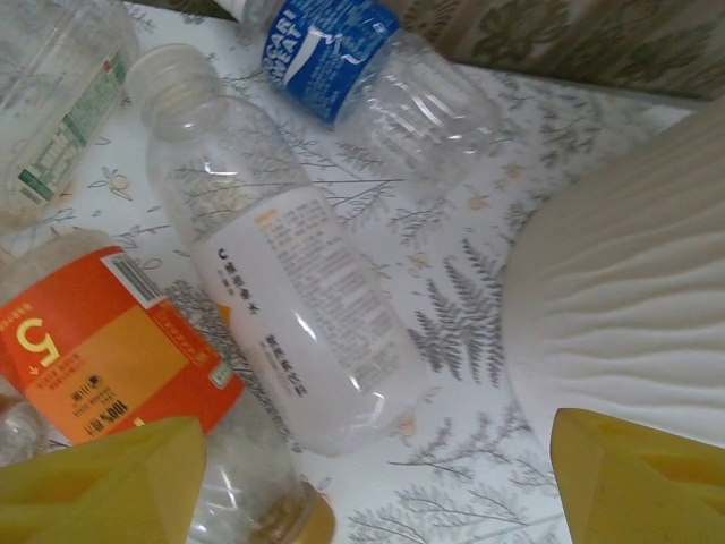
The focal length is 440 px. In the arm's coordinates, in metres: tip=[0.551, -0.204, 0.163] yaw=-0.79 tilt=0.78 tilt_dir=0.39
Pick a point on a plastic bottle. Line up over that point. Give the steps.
Plastic bottle: pixel (329, 348)
Going straight down, the gripper lands at: (295, 414)
Gap right in the picture ~ 0.008 m
Gap up in the picture ~ 0.024 m
Picture right, in the arm's axes = (cos(yaw), sin(yaw)) = (cos(-0.79), sin(-0.79)) = (0.704, -0.710)
Picture up, in the arm's axes = (-sin(yaw), cos(yaw)) = (0.710, 0.704)
Move = gap right * picture right + gap up * picture up = 0.008 * (0.704, -0.710) + 0.024 * (0.710, 0.704) = (0.023, 0.011) m
New position = tip + move = (0.551, -0.204) + (0.023, 0.011) = (0.574, -0.193) m
Distance to move = sqrt(0.023**2 + 0.011**2) = 0.025 m
Already lined up (within 0.02 m)? 0.025 >= 0.02, so no
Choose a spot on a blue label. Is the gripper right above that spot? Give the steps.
Blue label: pixel (323, 42)
Going straight down, the gripper lands at: (295, 414)
Gap right in the picture ~ 0.005 m
Gap up in the picture ~ 0.165 m
Picture right, in the arm's axes = (cos(yaw), sin(yaw)) = (cos(-0.79), sin(-0.79)) = (0.704, -0.710)
Picture up, in the arm's axes = (-sin(yaw), cos(yaw)) = (0.710, 0.704)
Move = gap right * picture right + gap up * picture up = 0.005 * (0.704, -0.710) + 0.165 * (0.710, 0.704) = (0.121, 0.113) m
New position = tip + move = (0.551, -0.204) + (0.121, 0.113) = (0.672, -0.091) m
Distance to move = sqrt(0.121**2 + 0.113**2) = 0.166 m
Lined up (within 0.02 m)? 0.166 >= 0.02, so no
